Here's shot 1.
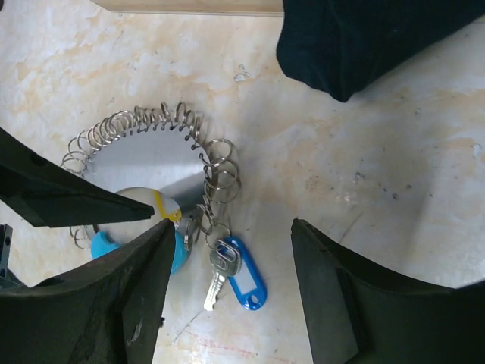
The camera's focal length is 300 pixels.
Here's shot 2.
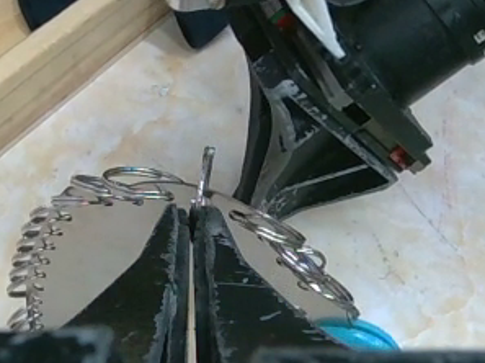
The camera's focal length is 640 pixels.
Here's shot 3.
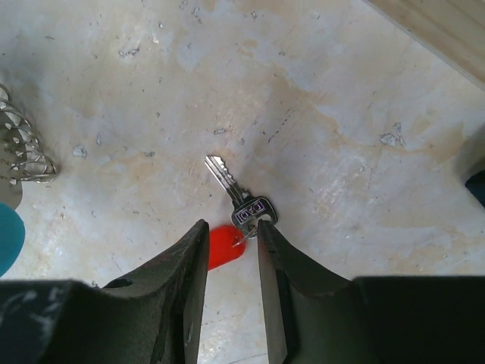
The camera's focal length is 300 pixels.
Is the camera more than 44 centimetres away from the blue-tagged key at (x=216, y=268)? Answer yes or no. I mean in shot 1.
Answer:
No.
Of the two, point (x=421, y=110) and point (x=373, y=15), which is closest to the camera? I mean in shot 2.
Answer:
Point (x=373, y=15).
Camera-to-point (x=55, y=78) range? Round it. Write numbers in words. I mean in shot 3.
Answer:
Sixteen centimetres.
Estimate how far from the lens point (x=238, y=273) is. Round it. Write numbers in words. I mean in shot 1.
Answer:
Nineteen centimetres.
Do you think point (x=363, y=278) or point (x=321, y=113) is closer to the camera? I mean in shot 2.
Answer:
Point (x=321, y=113).
